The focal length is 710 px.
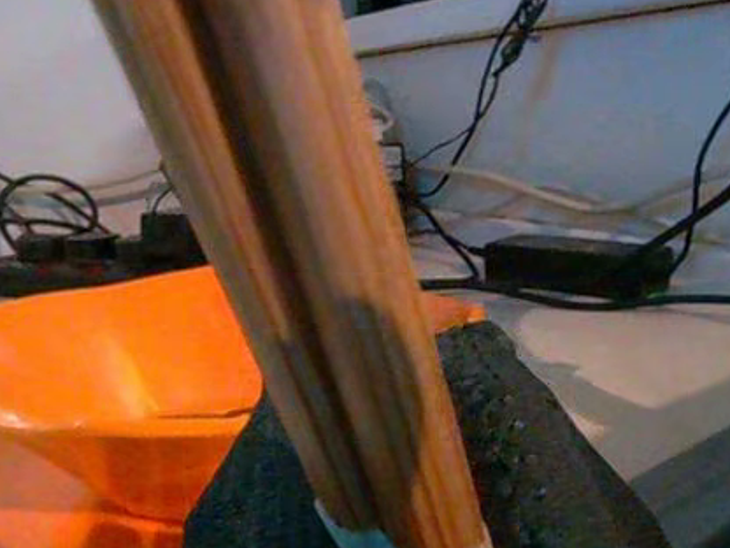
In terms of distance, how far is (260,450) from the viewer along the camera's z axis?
72 mm

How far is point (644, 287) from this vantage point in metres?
0.477

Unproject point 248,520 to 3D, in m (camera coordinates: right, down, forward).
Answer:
(-0.011, 0.023, 0.065)

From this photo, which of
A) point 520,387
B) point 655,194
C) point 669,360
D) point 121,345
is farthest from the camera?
point 655,194

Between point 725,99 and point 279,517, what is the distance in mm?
467

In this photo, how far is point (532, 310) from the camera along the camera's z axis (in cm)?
48.1

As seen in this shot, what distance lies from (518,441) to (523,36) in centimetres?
48.8

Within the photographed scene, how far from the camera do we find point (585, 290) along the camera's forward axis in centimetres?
49.8

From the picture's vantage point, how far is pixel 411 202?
68.5cm

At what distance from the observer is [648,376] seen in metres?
0.359

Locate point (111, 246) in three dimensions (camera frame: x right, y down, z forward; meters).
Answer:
(-0.210, -0.022, 0.573)

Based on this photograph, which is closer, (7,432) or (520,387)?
(520,387)

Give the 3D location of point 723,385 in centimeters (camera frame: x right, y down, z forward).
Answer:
(17.5, 5.5, 34.6)

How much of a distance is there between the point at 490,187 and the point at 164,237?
0.943ft

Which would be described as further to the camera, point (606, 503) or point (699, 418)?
point (699, 418)

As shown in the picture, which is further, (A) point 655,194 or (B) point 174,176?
(A) point 655,194

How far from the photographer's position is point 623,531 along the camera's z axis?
0.201ft

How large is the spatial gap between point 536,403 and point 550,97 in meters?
0.533

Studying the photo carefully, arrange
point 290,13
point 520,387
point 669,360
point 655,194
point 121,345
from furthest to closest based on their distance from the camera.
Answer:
1. point 655,194
2. point 669,360
3. point 121,345
4. point 520,387
5. point 290,13

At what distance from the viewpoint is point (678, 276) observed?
0.482 m

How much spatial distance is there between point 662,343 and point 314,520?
15.05 inches

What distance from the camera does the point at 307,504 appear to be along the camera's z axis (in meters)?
0.066
